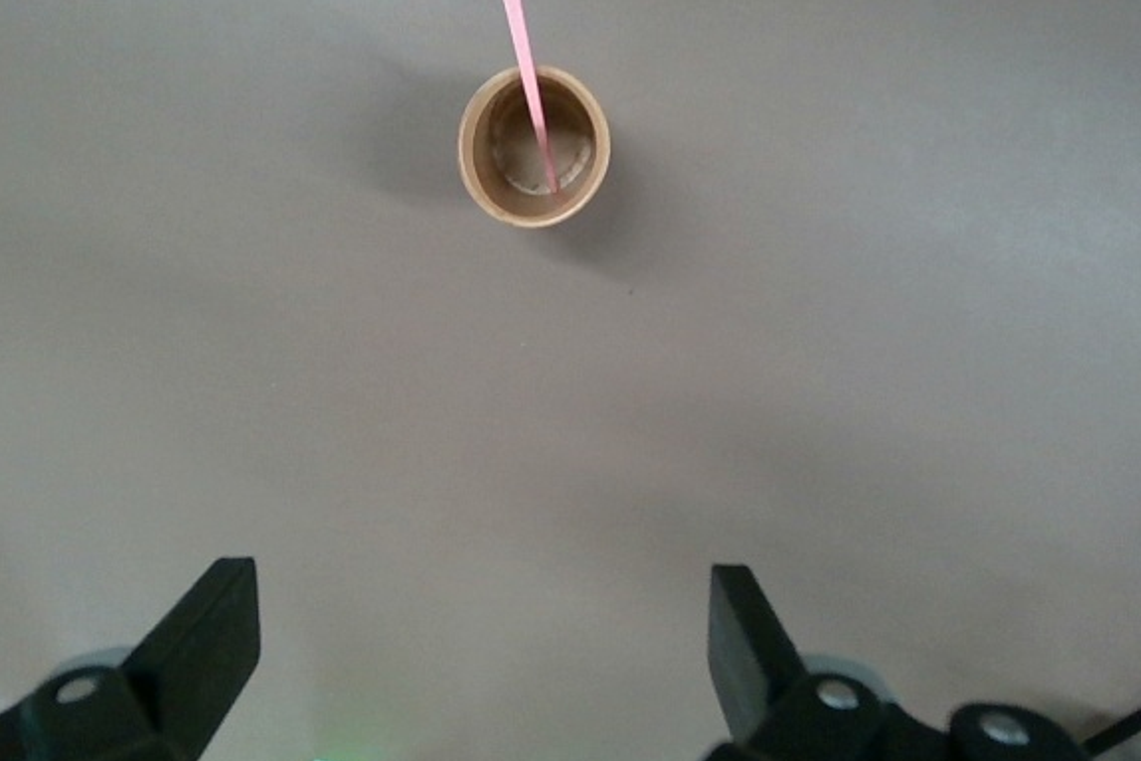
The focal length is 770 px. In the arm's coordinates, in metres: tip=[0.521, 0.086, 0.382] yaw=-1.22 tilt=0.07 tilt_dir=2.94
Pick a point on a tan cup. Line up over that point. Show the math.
Tan cup: at (511, 157)
Where the gripper would land: (542, 287)
Offset right in the image ≈ -0.019 m
Offset up in the image ≈ 0.091 m
Image right, in the arm's axes = (cos(yaw), sin(yaw)) = (cos(-1.22), sin(-1.22)) = (0.344, -0.939)
Image up, in the arm's axes = (-sin(yaw), cos(yaw)) = (0.939, 0.344)
Move = offset right × image right + offset up × image up = -0.019 × (0.344, -0.939) + 0.091 × (0.939, 0.344) = (0.079, 0.049) m
Goal = tip + move = (0.521, 0.086) + (0.079, 0.049) = (0.600, 0.135) m
Length of the move = √(0.079² + 0.049²) = 0.093 m
Lined up to begin with (within 0.02 m)? 0.093 ≥ 0.02, so no
